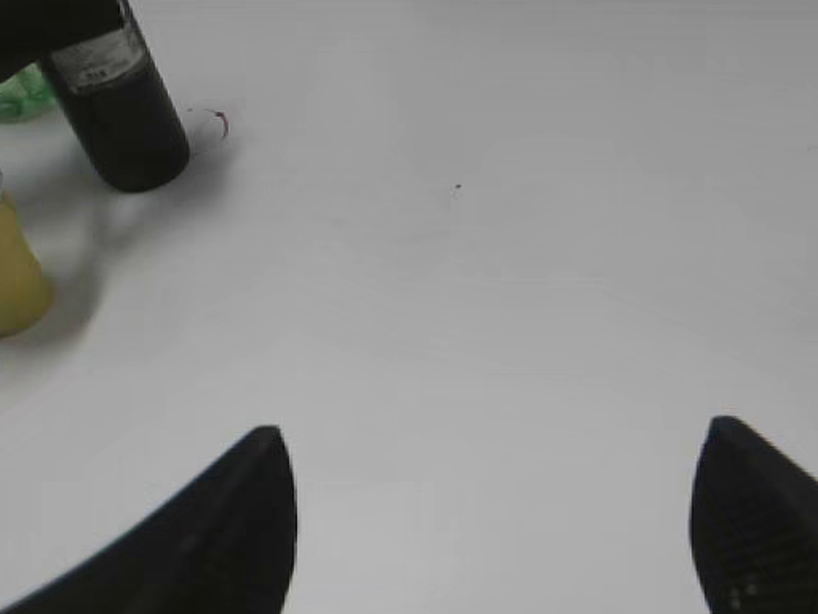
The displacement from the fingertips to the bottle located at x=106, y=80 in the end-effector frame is 20.9cm left, 1.5cm up and 35.9cm forward.
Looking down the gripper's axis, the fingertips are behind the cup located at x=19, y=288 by 29.1cm.
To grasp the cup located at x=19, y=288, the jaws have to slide left.
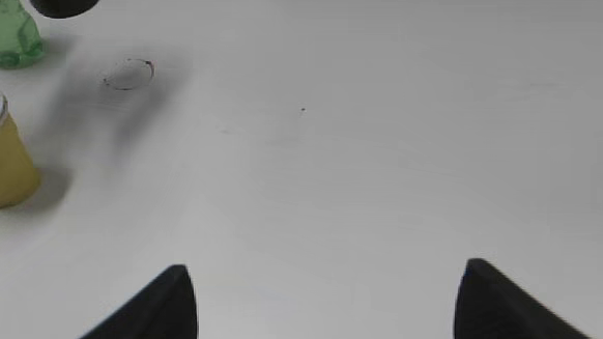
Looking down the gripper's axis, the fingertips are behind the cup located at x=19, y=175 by 29.1cm.
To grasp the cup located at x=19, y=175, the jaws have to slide left.
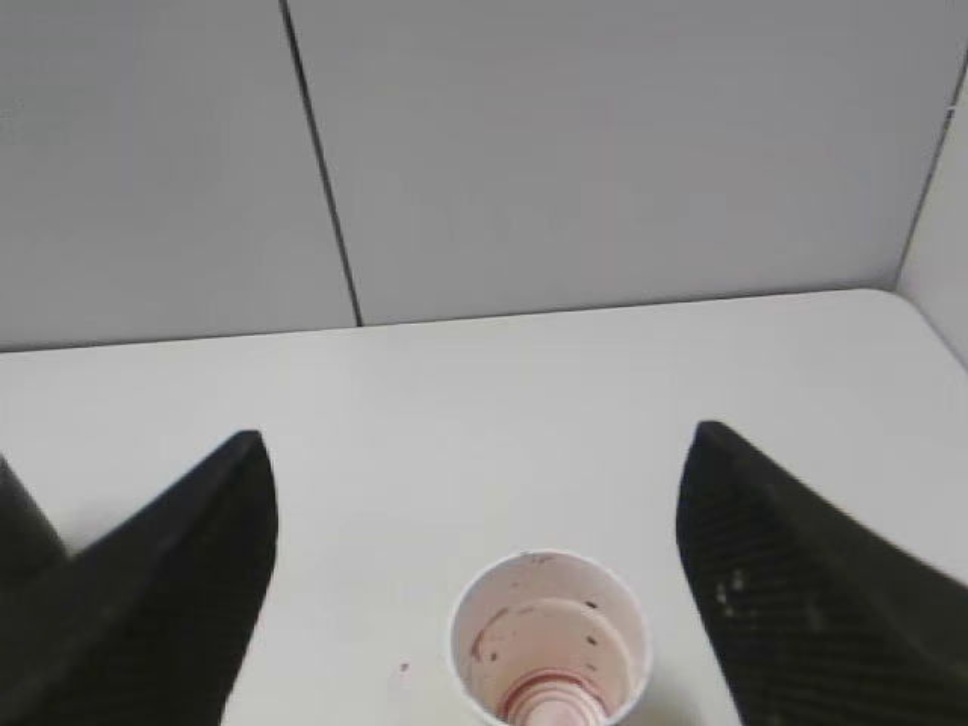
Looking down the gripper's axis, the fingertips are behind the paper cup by 12.7cm.
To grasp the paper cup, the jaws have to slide right.
